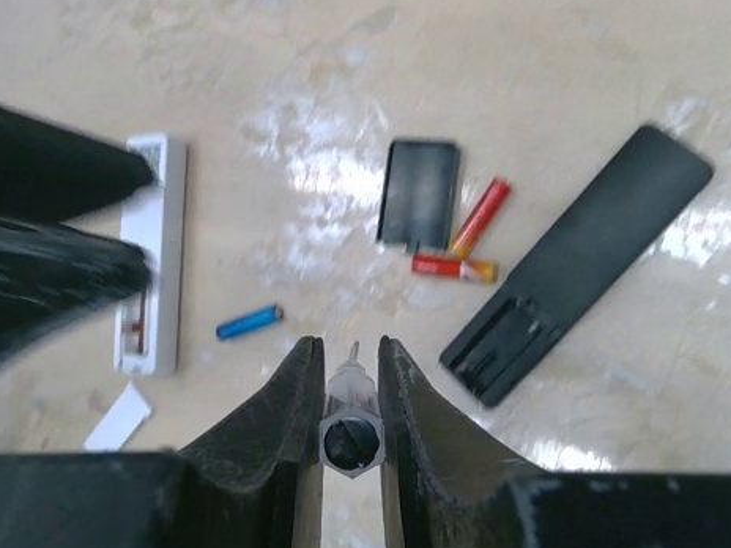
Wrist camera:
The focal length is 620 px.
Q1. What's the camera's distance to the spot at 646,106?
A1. The camera is 28.6 centimetres from the spot at 646,106.

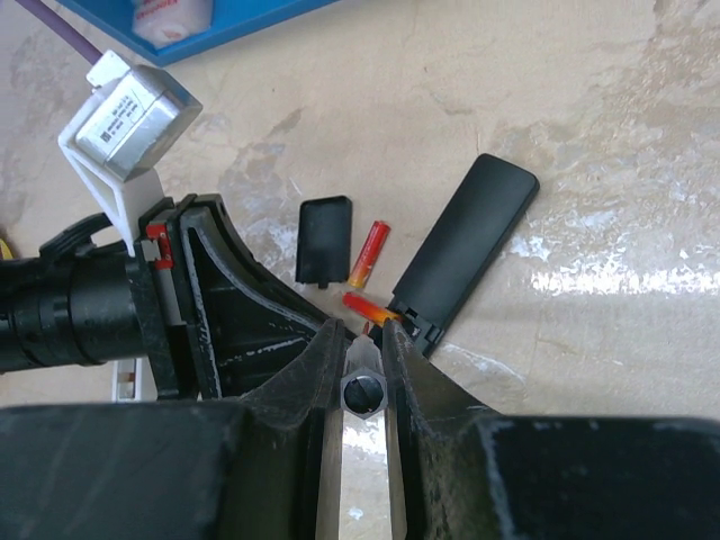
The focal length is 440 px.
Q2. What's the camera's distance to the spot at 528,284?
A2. The camera is 23.2 centimetres from the spot at 528,284.

